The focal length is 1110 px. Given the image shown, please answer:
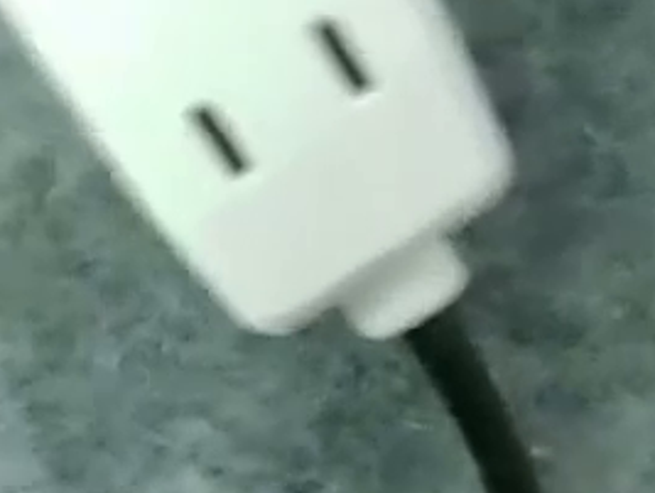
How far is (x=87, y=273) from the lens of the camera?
10.5 centimetres

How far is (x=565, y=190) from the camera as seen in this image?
0.352 ft

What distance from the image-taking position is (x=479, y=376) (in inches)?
4.08

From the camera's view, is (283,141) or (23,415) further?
(23,415)

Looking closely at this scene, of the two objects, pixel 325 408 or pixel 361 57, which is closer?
pixel 361 57

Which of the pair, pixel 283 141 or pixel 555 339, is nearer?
pixel 283 141

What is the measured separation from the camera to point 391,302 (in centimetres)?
9.7

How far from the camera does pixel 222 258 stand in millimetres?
88

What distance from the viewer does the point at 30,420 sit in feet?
0.355

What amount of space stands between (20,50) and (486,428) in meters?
0.055

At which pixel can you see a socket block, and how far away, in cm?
(222,52), 8.4 cm

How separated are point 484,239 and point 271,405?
0.026 metres

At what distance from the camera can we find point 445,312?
0.103 metres

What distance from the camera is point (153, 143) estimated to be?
3.37 inches

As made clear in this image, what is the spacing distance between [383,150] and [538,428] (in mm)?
40

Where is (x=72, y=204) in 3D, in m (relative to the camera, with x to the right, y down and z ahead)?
(-0.024, -0.004, 0.103)

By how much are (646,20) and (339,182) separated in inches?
1.38

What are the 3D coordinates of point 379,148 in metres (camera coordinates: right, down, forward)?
(0.004, -0.007, 0.087)
